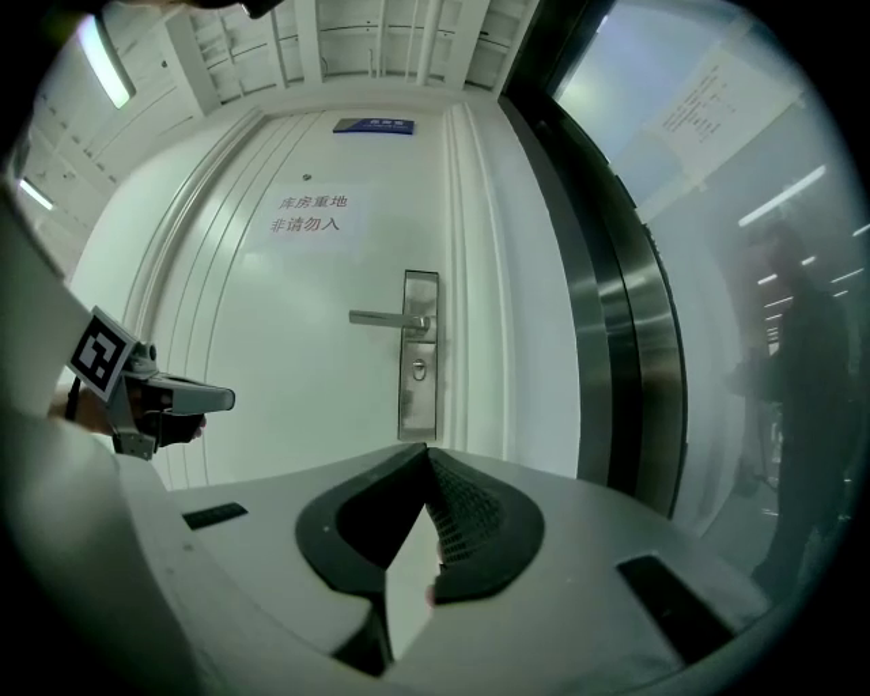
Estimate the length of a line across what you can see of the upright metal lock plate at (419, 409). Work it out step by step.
True span ≈ 6.7 cm
Edges: (399, 355), (436, 356)
Apparent span = √((436 − 399)² + (356 − 355)²) = 37 px
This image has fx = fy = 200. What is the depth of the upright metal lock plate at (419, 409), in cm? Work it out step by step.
Depth = focal length × true span / apparent span = 200 × 6.7 / 37 = 36.2 cm
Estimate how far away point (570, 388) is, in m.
0.388
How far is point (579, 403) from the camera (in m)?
0.387
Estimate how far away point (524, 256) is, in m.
0.429
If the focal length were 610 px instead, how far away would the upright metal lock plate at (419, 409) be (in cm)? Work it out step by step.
Depth = focal length × true span / apparent span = 610 × 6.7 / 37 = 110.5 cm
